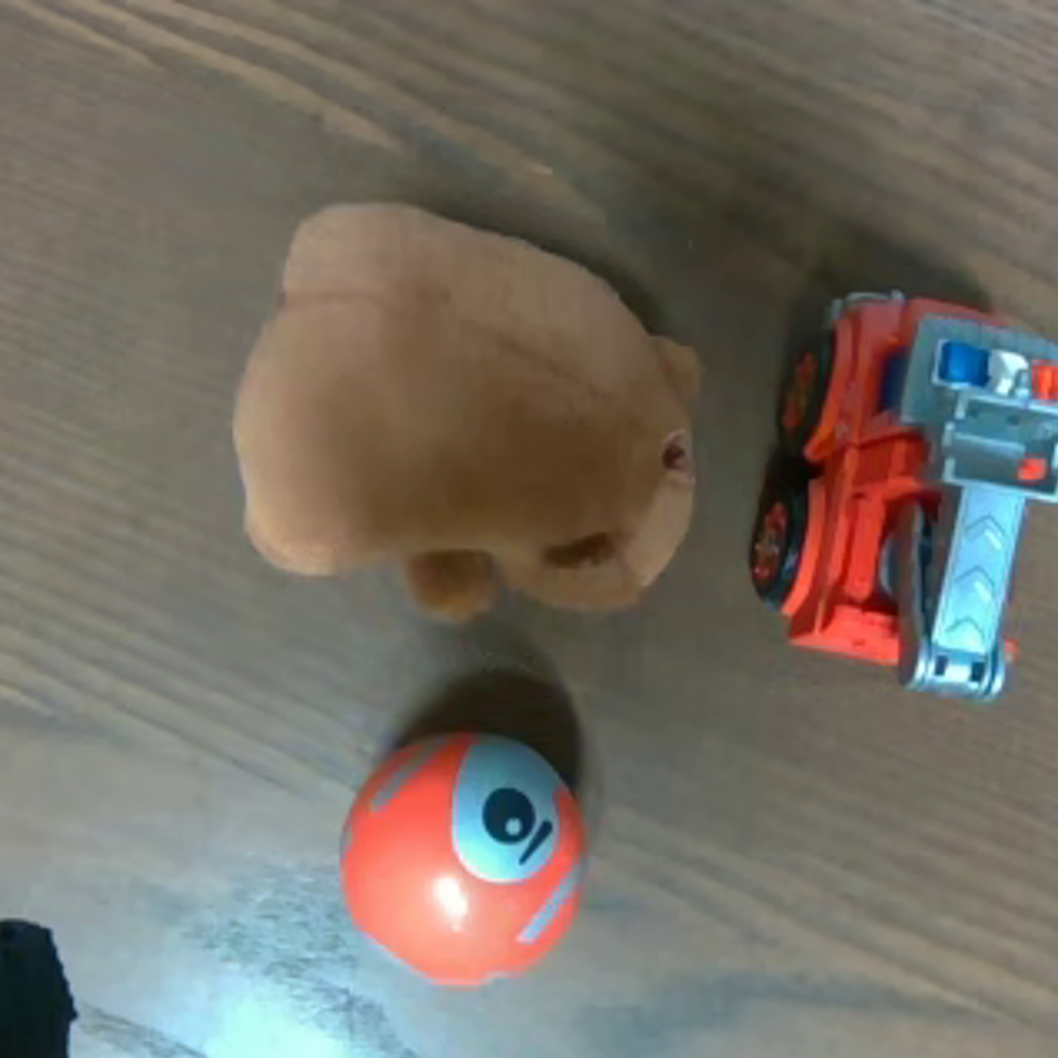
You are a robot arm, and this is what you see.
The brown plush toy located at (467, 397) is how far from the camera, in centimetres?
approx. 21.4 centimetres
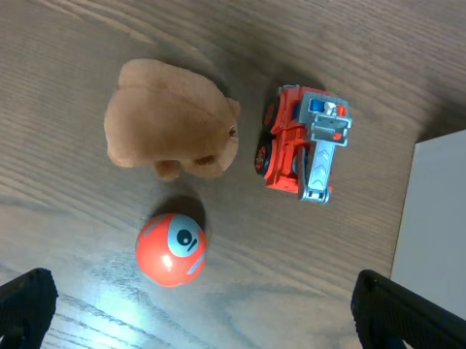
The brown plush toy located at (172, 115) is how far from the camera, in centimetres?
approx. 21.4 centimetres
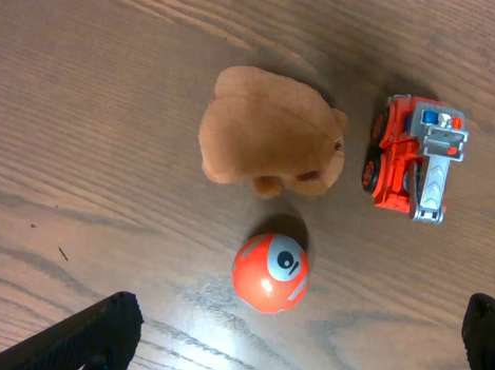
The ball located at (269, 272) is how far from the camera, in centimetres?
approx. 23.5 centimetres
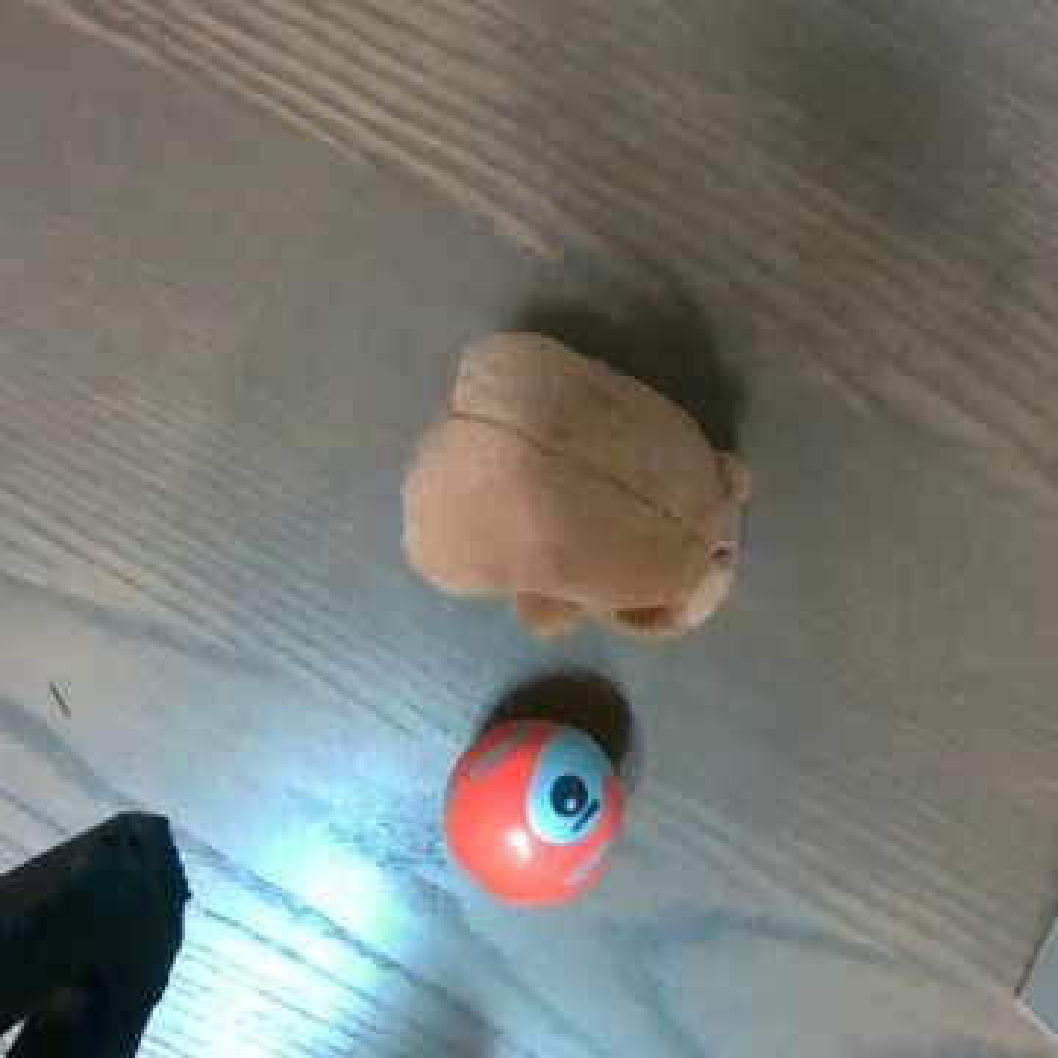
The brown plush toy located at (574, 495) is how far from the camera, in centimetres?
approx. 26.3 centimetres
